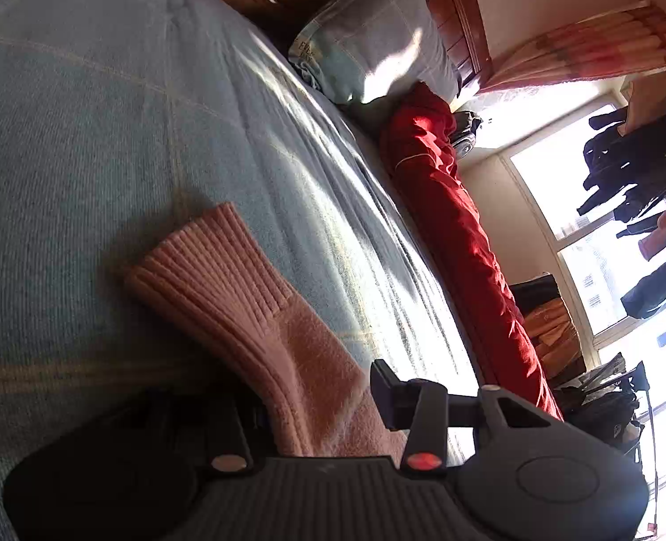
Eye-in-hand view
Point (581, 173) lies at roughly 181.2 centimeters from the camera.
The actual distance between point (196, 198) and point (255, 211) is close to 4.3 centimeters.
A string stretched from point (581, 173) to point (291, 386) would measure 259.4 centimeters.
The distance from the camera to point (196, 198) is 14.4 centimeters.
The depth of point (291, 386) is 11.3 centimeters.
